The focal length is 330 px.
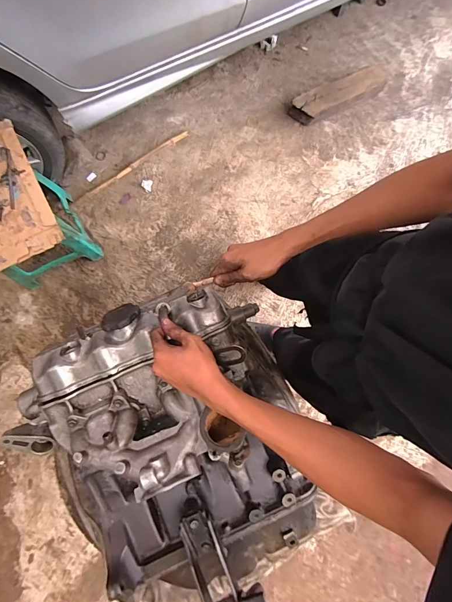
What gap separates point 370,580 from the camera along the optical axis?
1.208m

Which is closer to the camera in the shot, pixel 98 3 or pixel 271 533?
pixel 271 533

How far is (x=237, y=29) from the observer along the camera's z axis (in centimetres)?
100.0

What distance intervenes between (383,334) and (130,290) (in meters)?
1.122

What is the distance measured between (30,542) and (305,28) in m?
2.361

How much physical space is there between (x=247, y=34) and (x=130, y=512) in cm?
135.2

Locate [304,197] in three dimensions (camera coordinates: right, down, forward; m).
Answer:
(0.337, -0.459, 1.405)

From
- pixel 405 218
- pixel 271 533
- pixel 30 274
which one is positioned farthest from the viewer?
pixel 30 274

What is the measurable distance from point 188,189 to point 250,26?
598mm

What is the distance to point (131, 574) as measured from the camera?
52.5cm

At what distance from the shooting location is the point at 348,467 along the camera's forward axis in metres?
0.369

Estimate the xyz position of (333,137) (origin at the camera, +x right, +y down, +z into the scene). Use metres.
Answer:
(0.475, -0.738, 1.432)

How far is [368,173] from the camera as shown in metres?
1.432

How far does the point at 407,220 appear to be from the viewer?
1.346 feet

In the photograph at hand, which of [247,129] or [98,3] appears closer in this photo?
[98,3]

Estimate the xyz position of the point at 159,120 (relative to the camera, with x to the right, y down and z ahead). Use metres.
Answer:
(-0.296, -0.805, 1.379)

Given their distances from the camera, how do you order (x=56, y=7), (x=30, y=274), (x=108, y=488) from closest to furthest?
(x=108, y=488) < (x=56, y=7) < (x=30, y=274)

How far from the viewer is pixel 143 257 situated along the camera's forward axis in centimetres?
133.3

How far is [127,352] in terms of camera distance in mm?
503

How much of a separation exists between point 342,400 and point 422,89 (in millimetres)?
1697

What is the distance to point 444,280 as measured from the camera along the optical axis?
0.306 m

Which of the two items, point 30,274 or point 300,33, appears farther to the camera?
point 300,33

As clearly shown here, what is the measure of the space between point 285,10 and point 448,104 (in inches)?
37.61
